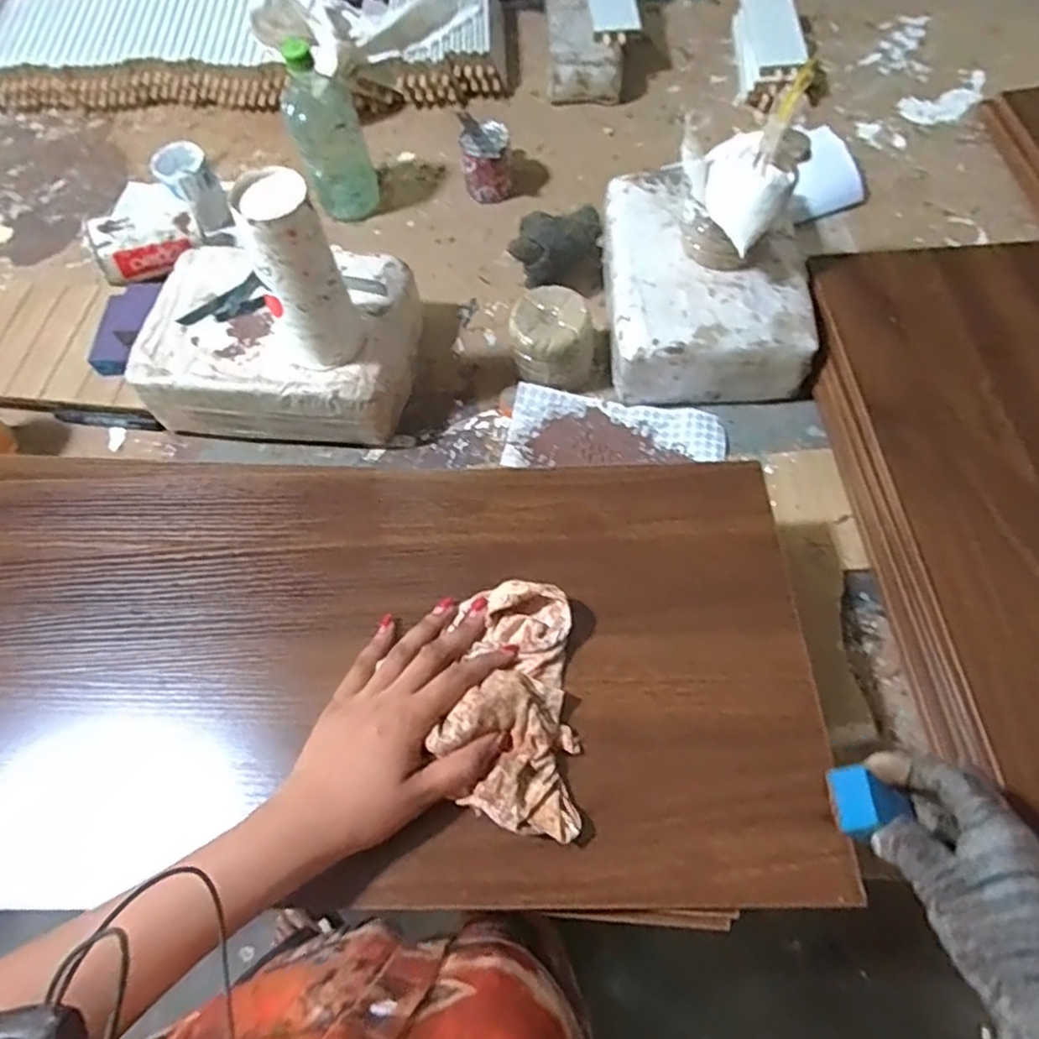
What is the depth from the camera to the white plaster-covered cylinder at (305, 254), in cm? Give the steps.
Edges: (256, 171), (338, 367)
Real span across the view ≈ 19.4 cm
Span in pixels = √((338 - 256)² + (367 - 171)²) = 212 px
Focal length ≈ 670 px
Distance = focal length × real span / span in pixels = 670 × 19.4 / 212 = 61.3 cm
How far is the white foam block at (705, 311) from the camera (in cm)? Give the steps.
Edges: (679, 164), (679, 404)
Real span across the view ≈ 27.3 cm
Span in pixels = 404 - 164 = 240 px
Distance = focal length × real span / span in pixels = 670 × 27.3 / 240 = 76.2 cm
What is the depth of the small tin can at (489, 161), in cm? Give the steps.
Edges: (482, 122), (493, 204)
Real span across the view ≈ 10.8 cm
Span in pixels = √((493 - 482)² + (204 - 122)²) = 83 px
Distance = focal length × real span / span in pixels = 670 × 10.8 / 83 = 87.2 cm
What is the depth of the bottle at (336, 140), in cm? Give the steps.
Edges: (290, 38), (360, 220)
Real span across the view ≈ 24.0 cm
Span in pixels = √((360 - 290)² + (220 - 38)²) = 195 px
Distance = focal length × real span / span in pixels = 670 × 24.0 / 195 = 82.5 cm
